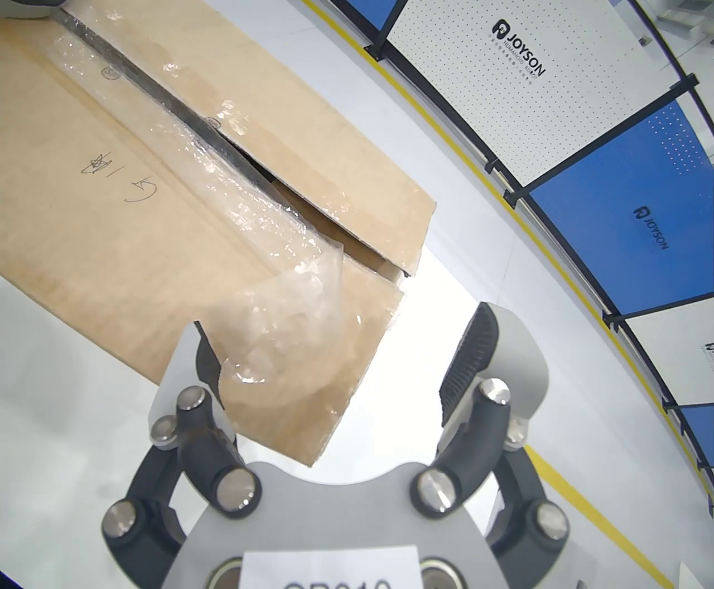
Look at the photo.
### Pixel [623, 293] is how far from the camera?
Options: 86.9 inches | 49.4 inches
86.9 inches

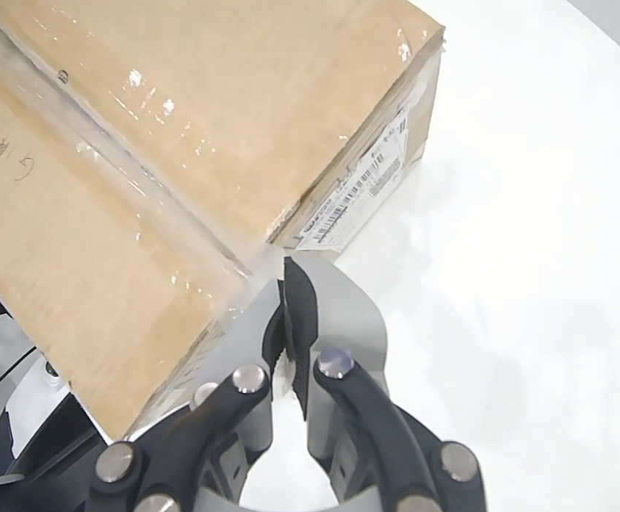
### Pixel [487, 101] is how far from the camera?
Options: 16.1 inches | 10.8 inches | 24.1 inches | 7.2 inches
10.8 inches

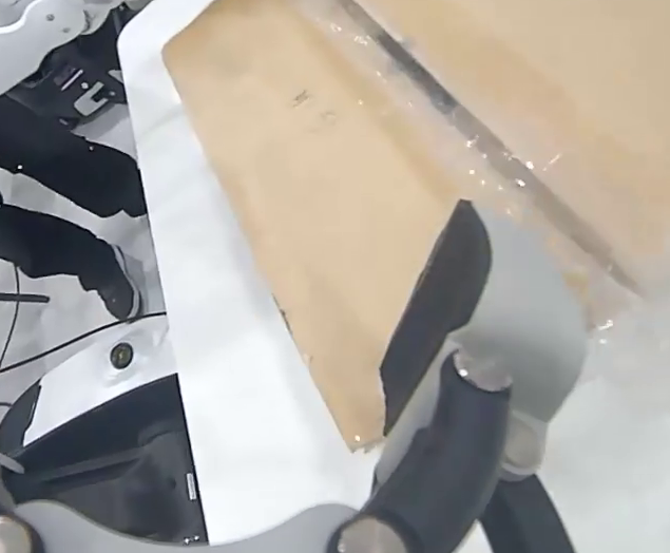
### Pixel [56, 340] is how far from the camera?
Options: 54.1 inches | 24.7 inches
54.1 inches

